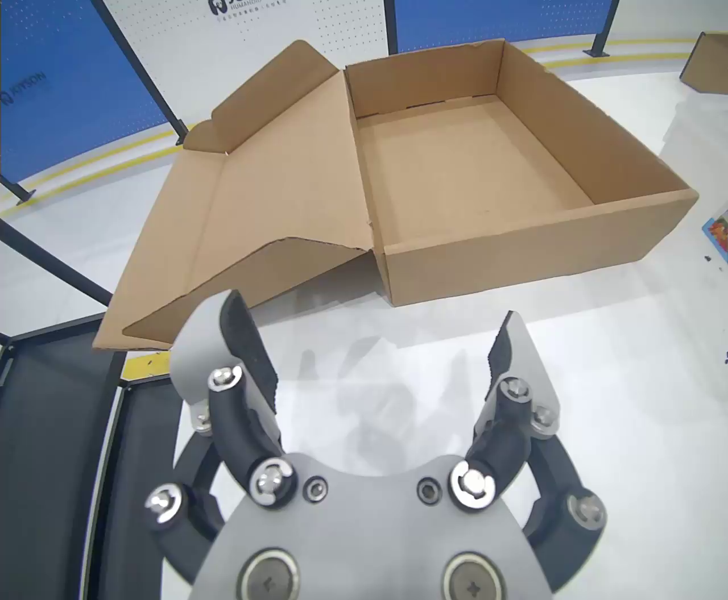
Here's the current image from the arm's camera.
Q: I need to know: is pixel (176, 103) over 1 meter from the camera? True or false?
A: True.
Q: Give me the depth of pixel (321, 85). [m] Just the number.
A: 0.32
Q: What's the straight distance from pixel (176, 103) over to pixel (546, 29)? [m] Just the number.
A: 2.26
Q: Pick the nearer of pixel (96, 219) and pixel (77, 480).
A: pixel (77, 480)
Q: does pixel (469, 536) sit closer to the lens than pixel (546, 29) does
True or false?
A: True.
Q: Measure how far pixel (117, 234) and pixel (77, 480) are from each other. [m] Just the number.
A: 1.34
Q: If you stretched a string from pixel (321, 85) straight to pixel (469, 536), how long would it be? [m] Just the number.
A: 0.42
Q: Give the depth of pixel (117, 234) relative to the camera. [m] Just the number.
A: 1.26
